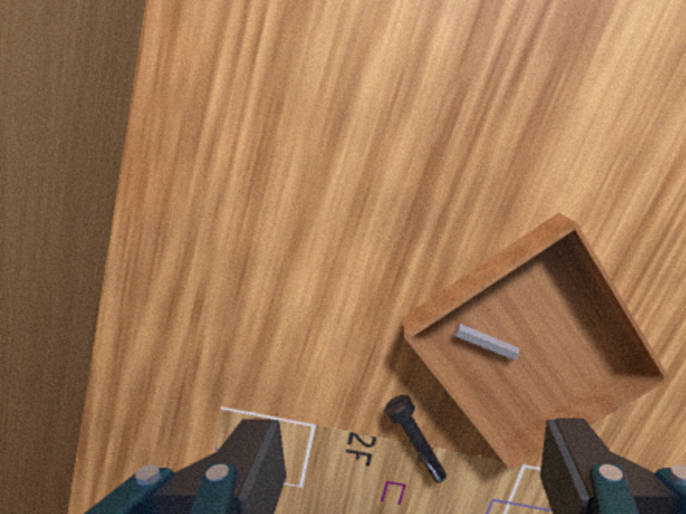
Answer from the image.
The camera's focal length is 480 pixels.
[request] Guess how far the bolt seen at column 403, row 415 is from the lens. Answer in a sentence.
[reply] The range from the camera to the bolt seen at column 403, row 415 is 23.5 cm.
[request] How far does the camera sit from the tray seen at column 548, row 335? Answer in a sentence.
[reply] From the lens, the tray seen at column 548, row 335 is about 22.9 cm away.
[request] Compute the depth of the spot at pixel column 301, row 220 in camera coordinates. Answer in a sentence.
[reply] Seen from the camera, the spot at pixel column 301, row 220 lies at a depth of 23.0 cm.
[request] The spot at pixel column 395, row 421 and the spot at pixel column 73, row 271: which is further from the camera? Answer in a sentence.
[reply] Out of the spot at pixel column 395, row 421 and the spot at pixel column 73, row 271, the one further from the camera is the spot at pixel column 73, row 271.
